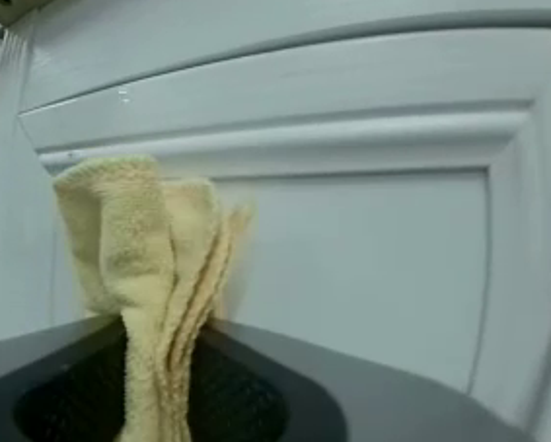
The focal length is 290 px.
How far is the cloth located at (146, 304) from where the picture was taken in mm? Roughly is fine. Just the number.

86

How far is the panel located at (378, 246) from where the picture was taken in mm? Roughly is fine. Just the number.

104

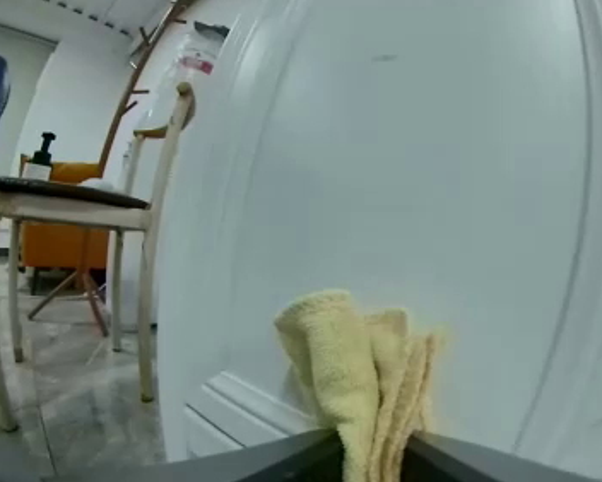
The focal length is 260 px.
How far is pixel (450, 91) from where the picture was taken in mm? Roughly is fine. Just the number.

114

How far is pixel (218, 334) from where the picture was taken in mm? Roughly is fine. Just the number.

188

